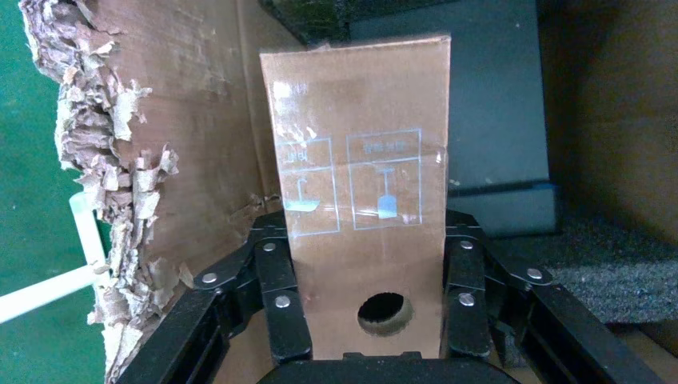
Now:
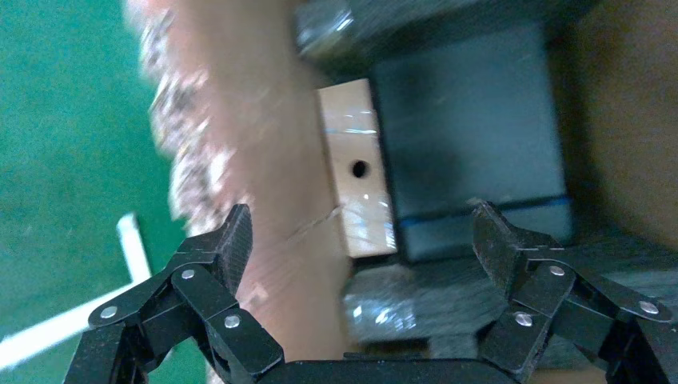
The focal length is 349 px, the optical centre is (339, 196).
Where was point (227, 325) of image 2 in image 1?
on the gripper
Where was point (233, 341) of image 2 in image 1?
on the gripper
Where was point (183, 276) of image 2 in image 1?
on the gripper
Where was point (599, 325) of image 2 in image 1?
on the gripper
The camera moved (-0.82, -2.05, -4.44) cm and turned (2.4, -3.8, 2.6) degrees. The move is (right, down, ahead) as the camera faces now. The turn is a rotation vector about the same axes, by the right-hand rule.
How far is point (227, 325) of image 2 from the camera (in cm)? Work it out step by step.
In image 1: it moves with the camera, so can't triangulate
Estimated depth ≈ 8.6 cm
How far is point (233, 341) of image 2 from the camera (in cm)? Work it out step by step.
In image 1: it moves with the camera, so can't triangulate
Estimated depth ≈ 8.1 cm
